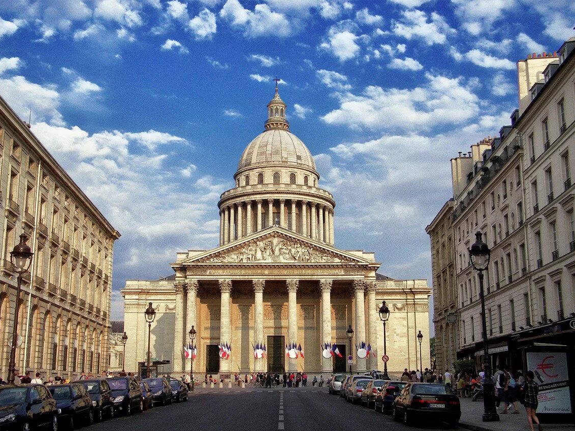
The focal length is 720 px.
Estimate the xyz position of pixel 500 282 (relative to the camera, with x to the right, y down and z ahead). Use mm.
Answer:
(14181, 4439, 47921)

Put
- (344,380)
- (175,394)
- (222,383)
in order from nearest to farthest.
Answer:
(175,394), (344,380), (222,383)

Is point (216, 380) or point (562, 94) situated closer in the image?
point (562, 94)

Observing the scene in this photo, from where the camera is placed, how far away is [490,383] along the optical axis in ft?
81.8

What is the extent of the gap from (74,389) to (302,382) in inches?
2153

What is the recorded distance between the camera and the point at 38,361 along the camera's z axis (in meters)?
44.2

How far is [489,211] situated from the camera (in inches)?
1959

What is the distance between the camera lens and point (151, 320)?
5274 centimetres

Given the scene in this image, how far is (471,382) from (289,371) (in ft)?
122

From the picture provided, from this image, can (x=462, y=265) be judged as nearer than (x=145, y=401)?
No

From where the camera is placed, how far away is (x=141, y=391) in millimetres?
32149

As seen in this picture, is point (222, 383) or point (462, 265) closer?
point (462, 265)

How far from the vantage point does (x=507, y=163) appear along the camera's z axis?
44483 mm

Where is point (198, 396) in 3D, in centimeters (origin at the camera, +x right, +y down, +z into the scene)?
(-610, 1240, 4912)

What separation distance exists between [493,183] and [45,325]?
30.8m

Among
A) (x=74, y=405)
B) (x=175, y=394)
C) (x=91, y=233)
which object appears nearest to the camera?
(x=74, y=405)

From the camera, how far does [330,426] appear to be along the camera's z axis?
22.5m

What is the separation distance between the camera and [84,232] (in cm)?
5673

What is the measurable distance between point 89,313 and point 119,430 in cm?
3855

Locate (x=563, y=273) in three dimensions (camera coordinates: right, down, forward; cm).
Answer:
(1382, 290, 3595)

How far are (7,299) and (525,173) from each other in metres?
29.8

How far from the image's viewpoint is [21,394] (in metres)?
19.3

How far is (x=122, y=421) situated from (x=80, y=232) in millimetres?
31336
